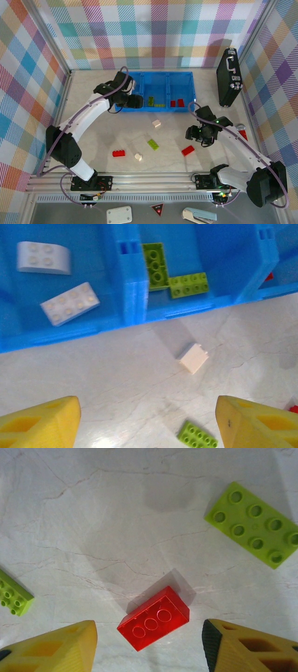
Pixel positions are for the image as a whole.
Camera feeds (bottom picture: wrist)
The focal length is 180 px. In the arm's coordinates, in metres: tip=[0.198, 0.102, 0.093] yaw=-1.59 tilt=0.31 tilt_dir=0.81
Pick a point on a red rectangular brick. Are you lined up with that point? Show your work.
Red rectangular brick: pixel (153, 617)
Going straight down, the gripper lands at: (169, 575)
Offset right in the image ≈ -0.012 m
Offset up in the image ≈ -0.033 m
Image right, in the arm's axes = (cos(yaw), sin(yaw)) = (cos(-1.59), sin(-1.59)) = (-0.019, -1.000)
Image up, in the arm's axes = (-sin(yaw), cos(yaw)) = (1.000, -0.019)
Move = offset right × image right + offset up × image up = -0.012 × (-0.019, -1.000) + (-0.033) × (1.000, -0.019) = (-0.033, 0.013) m
New position = tip + move = (0.198, 0.102) + (-0.033, 0.013) = (0.165, 0.115) m
Length of the move = √((-0.033)² + 0.013²) = 0.035 m
Lined up (within 0.02 m)? 0.035 ≥ 0.02, so no
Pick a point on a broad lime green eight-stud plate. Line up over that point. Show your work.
Broad lime green eight-stud plate: pixel (253, 525)
Going straight down, the gripper lands at: (169, 575)
Offset right in the image ≈ 0.061 m
Offset up in the image ≈ 0.048 m
Image right, in the arm's axes = (cos(yaw), sin(yaw)) = (cos(-1.59), sin(-1.59)) = (-0.019, -1.000)
Image up, in the arm's axes = (-sin(yaw), cos(yaw)) = (1.000, -0.019)
Move = offset right × image right + offset up × image up = 0.061 × (-0.019, -1.000) + 0.048 × (1.000, -0.019) = (0.047, -0.062) m
New position = tip + move = (0.198, 0.102) + (0.047, -0.062) = (0.245, 0.040) m
Length of the move = √(0.047² + (-0.062)²) = 0.078 m
Already lined up (within 0.02 m)? 0.078 ≥ 0.02, so no
